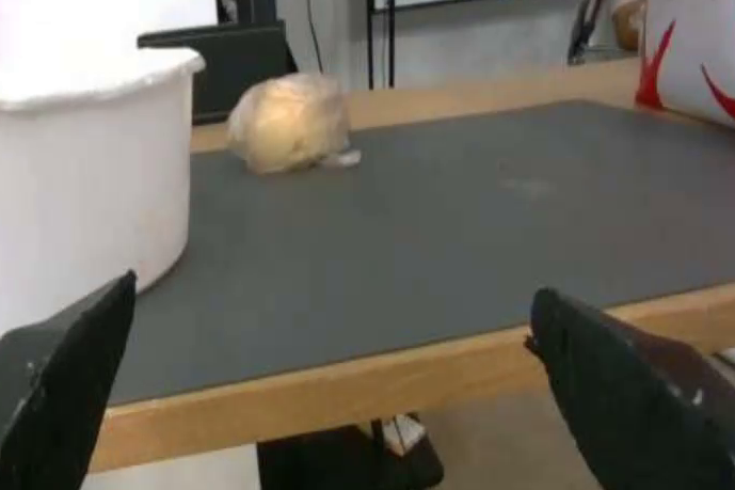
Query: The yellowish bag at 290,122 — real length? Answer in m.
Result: 0.118 m.
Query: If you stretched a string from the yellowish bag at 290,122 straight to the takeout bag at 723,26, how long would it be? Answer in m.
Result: 0.371 m.
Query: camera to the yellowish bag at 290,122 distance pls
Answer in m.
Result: 0.467 m.
